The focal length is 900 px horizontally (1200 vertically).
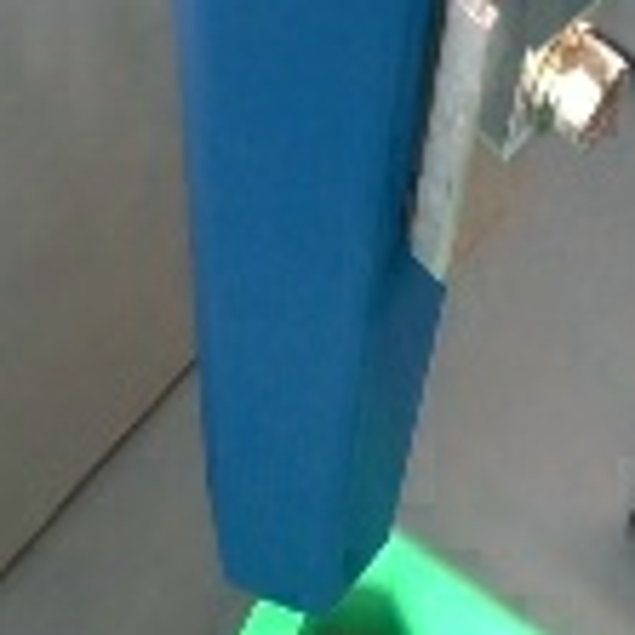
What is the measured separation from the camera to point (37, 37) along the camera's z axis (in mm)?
426

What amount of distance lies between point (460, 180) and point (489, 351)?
0.38m

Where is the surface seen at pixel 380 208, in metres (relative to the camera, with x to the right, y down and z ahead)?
(0.009, -0.012, 0.136)

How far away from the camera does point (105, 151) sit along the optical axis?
44.9cm

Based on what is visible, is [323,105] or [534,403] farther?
[534,403]

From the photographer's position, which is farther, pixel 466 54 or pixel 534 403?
pixel 534 403

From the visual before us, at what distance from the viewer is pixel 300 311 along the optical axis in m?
0.15

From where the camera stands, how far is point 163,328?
0.47 m

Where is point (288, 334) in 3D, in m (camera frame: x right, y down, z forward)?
(-0.005, 0.002, 0.158)

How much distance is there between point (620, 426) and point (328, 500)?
0.34 metres

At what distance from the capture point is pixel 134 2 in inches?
17.90

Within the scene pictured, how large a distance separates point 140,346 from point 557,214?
0.844 ft

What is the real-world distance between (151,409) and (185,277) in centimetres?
5.5

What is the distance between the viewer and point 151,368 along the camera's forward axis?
1.536 ft

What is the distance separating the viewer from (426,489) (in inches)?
18.15

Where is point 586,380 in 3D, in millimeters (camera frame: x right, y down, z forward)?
(146, 25, 493)

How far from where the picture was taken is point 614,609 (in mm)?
436

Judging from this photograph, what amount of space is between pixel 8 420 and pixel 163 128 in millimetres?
136

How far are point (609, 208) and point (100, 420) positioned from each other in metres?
0.32

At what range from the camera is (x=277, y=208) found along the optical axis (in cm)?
14.1
